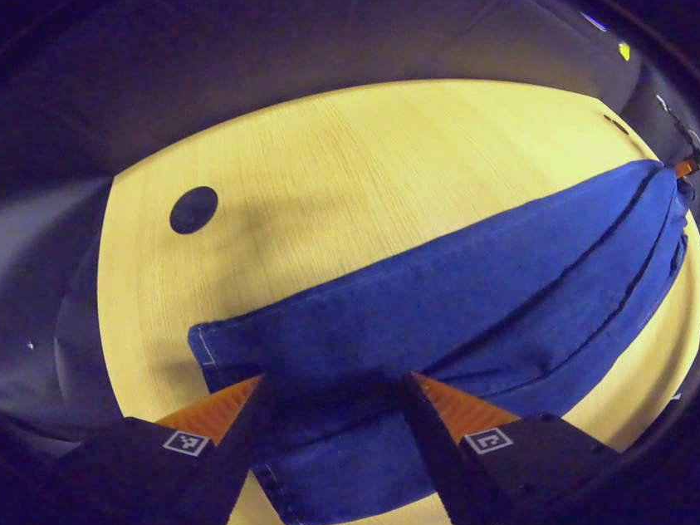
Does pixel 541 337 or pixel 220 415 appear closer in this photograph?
pixel 220 415

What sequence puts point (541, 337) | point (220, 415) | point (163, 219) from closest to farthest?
point (220, 415) → point (541, 337) → point (163, 219)

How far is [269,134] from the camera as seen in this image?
0.268 metres

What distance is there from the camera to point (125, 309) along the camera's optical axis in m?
0.208

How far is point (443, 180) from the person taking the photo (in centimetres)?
23.9

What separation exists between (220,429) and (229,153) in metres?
0.301

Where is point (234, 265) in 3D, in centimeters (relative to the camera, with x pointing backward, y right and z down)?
(-22.0, -10.2, 0.3)

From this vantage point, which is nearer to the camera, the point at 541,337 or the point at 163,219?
the point at 541,337

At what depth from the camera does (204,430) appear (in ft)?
0.246

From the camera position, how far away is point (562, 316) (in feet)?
0.591

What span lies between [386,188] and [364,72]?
0.198 metres

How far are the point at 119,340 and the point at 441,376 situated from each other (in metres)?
0.321

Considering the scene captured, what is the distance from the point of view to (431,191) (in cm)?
23.5

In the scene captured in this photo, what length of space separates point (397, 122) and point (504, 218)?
0.562 ft

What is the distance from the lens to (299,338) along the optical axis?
186 mm

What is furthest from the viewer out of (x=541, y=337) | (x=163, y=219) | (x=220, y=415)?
(x=163, y=219)

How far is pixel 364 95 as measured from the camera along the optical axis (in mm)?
284

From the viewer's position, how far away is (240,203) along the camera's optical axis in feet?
0.787

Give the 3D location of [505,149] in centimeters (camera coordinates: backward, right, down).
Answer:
(-25.1, 18.7, -15.1)

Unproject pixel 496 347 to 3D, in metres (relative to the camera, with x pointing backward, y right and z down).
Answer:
(-0.178, 0.116, 0.076)

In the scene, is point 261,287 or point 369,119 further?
point 369,119

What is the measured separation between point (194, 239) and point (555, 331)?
35.3 cm

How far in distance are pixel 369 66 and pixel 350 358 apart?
0.362 metres
